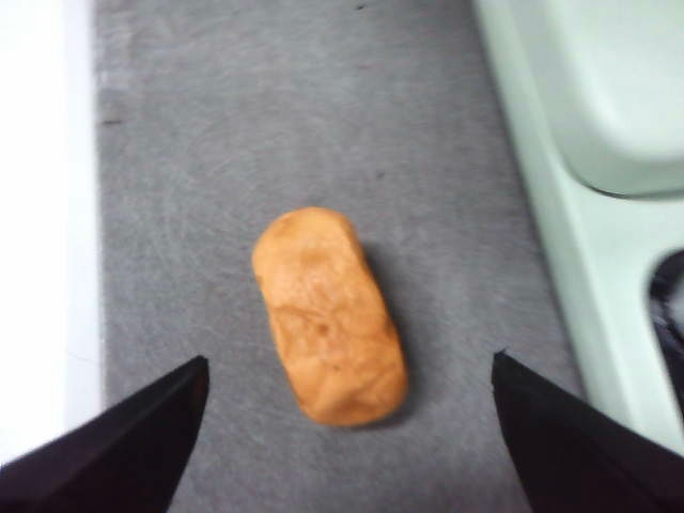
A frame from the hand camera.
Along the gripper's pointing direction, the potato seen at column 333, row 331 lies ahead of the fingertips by 2.3 in.
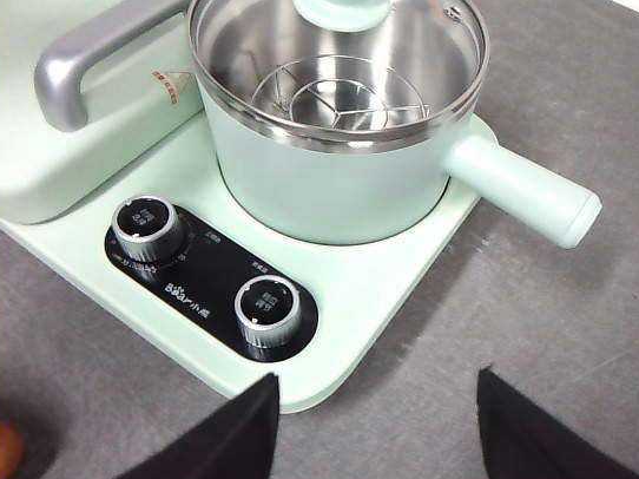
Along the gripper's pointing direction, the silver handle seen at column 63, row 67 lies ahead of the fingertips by 7.6 in.
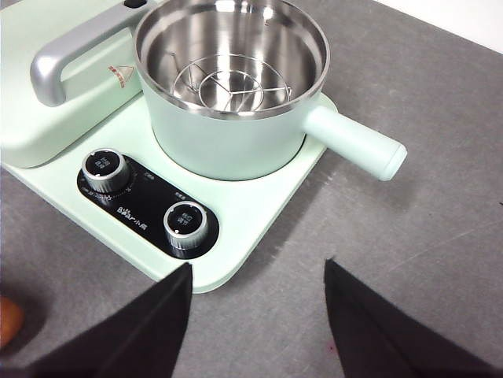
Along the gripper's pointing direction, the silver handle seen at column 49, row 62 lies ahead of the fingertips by 7.6 in.
